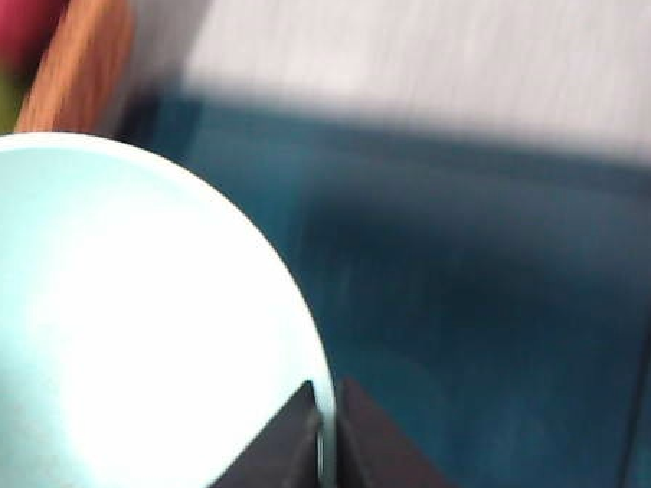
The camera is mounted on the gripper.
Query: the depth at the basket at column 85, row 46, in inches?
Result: Estimated at 11.1 inches.
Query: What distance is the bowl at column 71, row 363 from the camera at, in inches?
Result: Close to 6.8 inches.
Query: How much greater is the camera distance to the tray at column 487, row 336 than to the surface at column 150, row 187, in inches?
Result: Around 4.9 inches deeper.
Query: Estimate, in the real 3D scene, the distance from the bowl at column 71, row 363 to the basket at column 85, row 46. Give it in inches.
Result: About 6.4 inches, straight-line.
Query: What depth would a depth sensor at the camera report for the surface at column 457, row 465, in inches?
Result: 9.9 inches.
